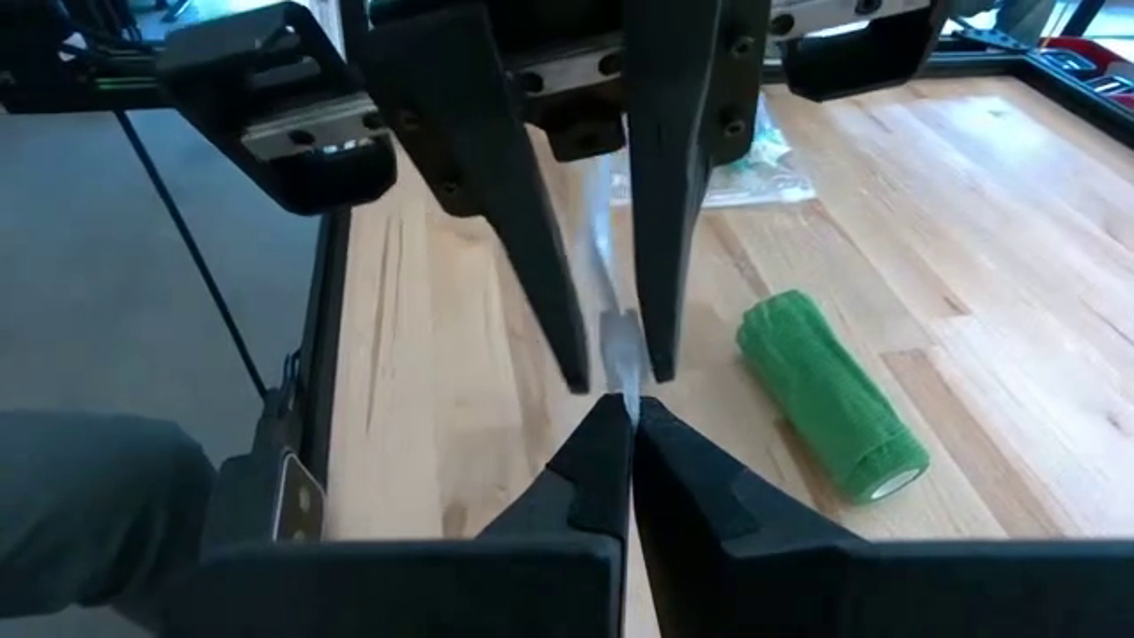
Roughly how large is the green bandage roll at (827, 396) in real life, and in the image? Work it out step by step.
Real size ~ 11.4 cm
Edge pixels: (757, 303), (898, 490)
Apparent size = sqrt((898 - 757)**2 + (490 - 303)**2) = 234 px
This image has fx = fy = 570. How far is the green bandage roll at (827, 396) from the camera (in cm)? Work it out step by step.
Distance from the camera = focal length * real size / apparent size = 570 * 11.4 / 234 = 27.8 cm
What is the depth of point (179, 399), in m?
1.163
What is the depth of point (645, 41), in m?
0.113
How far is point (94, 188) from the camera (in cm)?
163.6
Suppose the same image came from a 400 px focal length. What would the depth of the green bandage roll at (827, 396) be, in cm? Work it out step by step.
Distance from the camera = focal length * real size / apparent size = 400 * 11.4 / 234 = 19.5 cm
